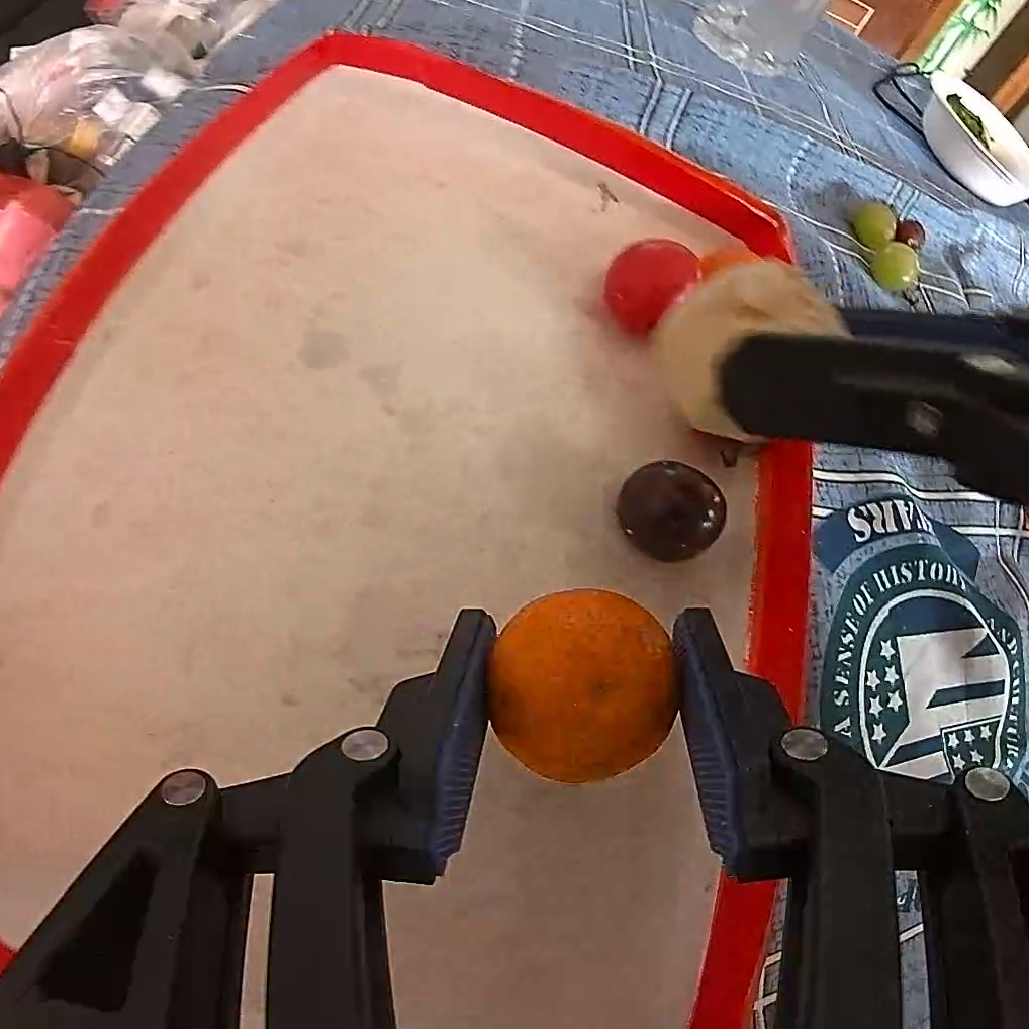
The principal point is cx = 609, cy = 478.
Q1. What are the camera-frame x, y, z coordinates of the dark plum, in centimetres? The axes are x right, y down, z forward.
A1. 2.3, 1.1, 15.9

